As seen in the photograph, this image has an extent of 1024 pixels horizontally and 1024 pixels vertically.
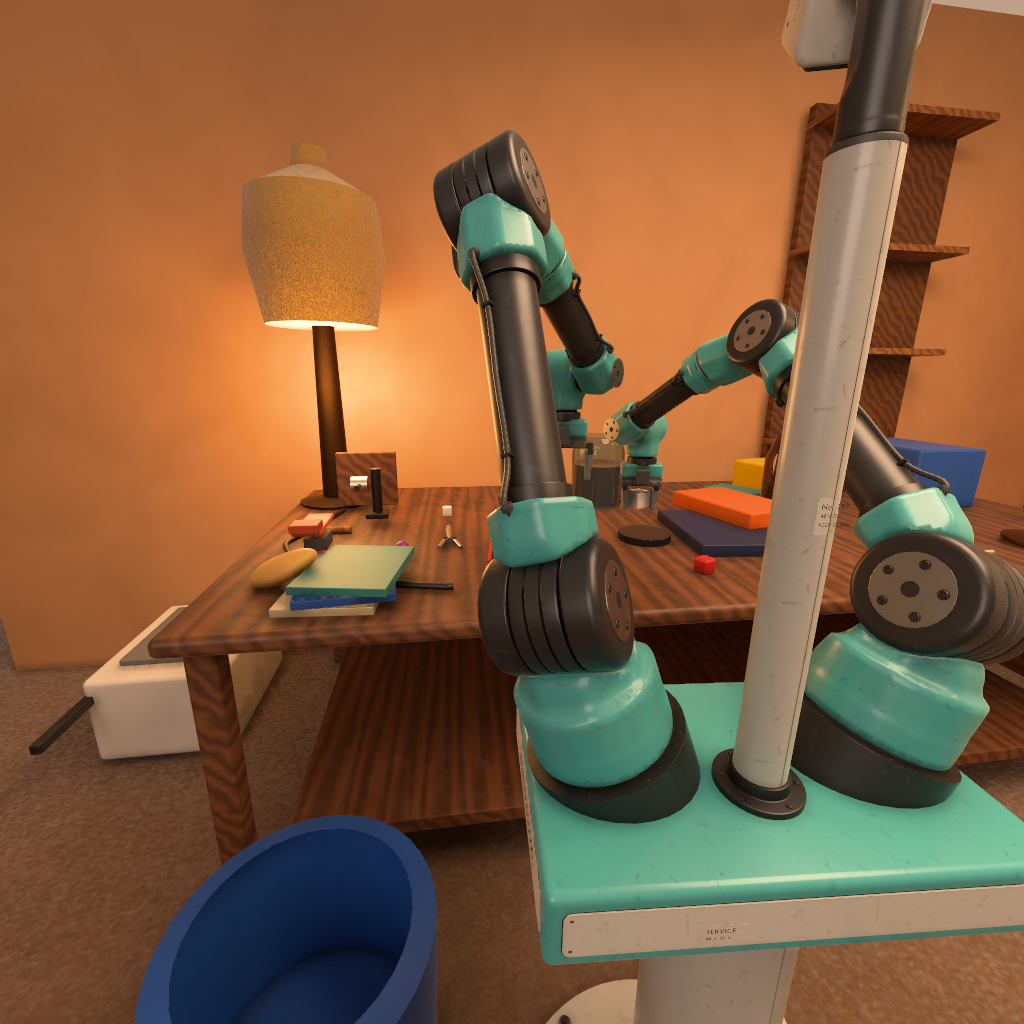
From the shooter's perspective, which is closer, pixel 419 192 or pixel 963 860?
pixel 963 860

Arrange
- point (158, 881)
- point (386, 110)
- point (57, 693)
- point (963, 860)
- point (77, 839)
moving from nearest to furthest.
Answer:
1. point (963, 860)
2. point (158, 881)
3. point (77, 839)
4. point (386, 110)
5. point (57, 693)

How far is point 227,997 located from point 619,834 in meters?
1.02

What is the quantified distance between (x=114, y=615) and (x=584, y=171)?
8.828 feet

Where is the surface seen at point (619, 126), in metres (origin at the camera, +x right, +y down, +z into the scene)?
(0.419, -1.504, 1.921)

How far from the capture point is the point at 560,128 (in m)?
1.89

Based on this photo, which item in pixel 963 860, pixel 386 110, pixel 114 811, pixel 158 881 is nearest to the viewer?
pixel 963 860

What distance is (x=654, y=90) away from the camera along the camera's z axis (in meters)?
1.91

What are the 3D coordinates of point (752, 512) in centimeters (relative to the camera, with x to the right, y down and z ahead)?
(70.1, 0.1, 143.5)

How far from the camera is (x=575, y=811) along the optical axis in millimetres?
484

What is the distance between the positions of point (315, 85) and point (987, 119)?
2.54 m

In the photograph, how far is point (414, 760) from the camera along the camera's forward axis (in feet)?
4.44

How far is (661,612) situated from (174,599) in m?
2.11

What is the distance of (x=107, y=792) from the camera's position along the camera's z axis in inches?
59.36

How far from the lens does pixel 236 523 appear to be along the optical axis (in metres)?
2.10

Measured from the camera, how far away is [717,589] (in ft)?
3.65

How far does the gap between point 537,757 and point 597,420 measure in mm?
1854

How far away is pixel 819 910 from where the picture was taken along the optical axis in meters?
0.42

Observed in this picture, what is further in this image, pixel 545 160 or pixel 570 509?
pixel 545 160

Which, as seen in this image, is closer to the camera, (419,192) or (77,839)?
(77,839)

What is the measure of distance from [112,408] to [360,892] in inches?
76.10

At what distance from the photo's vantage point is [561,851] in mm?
443

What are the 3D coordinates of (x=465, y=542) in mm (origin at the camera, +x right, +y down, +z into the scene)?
(-133, 87, 1412)
